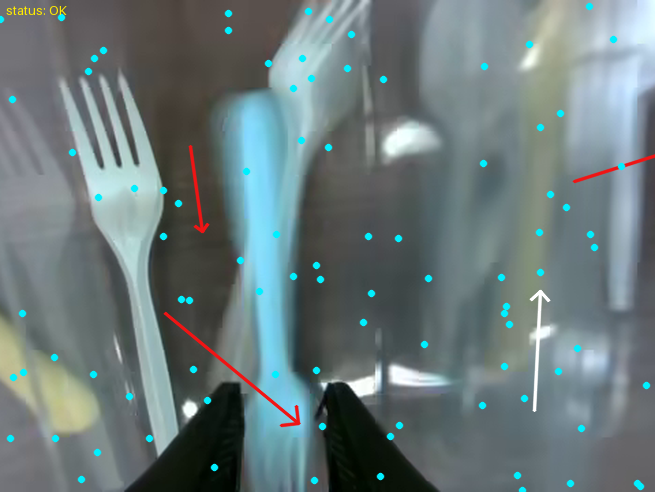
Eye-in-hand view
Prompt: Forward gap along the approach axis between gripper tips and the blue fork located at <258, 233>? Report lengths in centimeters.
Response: 9.6 centimetres

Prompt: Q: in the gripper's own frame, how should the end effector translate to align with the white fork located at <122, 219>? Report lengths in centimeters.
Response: 6.7 centimetres to the left; 0.4 centimetres up

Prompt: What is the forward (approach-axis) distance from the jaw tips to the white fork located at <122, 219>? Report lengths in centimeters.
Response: 9.4 centimetres

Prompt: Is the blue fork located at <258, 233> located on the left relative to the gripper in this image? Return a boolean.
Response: True

